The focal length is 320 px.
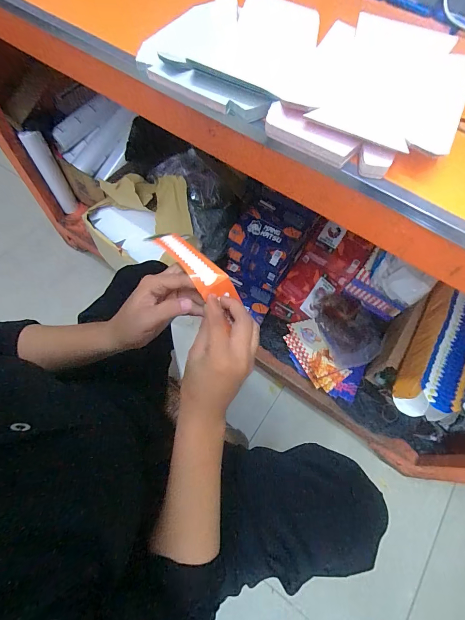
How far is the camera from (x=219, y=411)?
0.312 metres

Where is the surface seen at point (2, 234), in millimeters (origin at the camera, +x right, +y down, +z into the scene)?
(-1055, -345, 1446)

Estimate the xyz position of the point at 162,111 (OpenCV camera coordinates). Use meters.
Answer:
(-0.095, -0.270, 0.430)

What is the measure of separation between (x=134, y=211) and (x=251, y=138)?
0.708m

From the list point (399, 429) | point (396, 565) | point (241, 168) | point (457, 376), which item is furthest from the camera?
point (396, 565)

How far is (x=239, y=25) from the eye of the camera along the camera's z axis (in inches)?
17.24

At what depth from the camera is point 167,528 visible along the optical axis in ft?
1.004

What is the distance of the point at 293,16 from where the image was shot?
395 millimetres

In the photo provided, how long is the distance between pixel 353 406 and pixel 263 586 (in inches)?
23.45

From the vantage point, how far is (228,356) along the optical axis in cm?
29.5

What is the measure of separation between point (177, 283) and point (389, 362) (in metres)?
0.718

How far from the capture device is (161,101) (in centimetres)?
41.7

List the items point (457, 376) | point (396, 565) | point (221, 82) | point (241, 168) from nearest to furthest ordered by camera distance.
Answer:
point (221, 82)
point (241, 168)
point (457, 376)
point (396, 565)

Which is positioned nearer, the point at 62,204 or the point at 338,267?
the point at 338,267

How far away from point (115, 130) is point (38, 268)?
2.277ft

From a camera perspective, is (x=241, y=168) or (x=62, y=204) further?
(x=62, y=204)

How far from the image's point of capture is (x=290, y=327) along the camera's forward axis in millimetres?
932

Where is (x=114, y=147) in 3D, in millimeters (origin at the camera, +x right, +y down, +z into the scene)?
(-383, -527, 1024)

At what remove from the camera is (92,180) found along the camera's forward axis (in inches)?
40.95

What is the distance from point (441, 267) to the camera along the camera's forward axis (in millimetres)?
351

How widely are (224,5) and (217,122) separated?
17.7cm

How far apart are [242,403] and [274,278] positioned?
0.475 m

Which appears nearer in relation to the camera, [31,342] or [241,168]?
[31,342]
